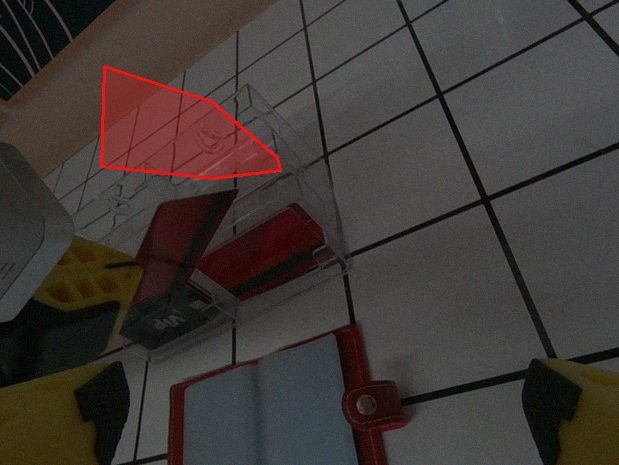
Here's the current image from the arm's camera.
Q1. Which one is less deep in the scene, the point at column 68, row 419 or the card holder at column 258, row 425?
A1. Going with the point at column 68, row 419.

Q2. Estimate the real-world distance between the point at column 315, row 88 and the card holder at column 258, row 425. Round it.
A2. 12 inches

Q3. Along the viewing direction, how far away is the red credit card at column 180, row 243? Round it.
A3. It's roughly 9 inches from the lens.

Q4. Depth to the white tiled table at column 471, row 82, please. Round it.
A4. 11 inches, roughly.

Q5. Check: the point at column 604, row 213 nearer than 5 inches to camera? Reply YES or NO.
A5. NO.

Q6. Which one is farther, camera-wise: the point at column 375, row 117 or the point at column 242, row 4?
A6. The point at column 242, row 4 is further away.

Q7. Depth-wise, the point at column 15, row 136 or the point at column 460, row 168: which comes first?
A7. The point at column 460, row 168 is closer to the camera.

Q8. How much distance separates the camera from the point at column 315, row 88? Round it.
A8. That's 15 inches.

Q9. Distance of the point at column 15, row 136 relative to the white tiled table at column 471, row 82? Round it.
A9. About 29 inches apart.

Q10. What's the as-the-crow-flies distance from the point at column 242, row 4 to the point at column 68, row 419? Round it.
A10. They're about 23 inches apart.

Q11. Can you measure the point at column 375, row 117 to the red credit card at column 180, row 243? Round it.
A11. Roughly 7 inches.

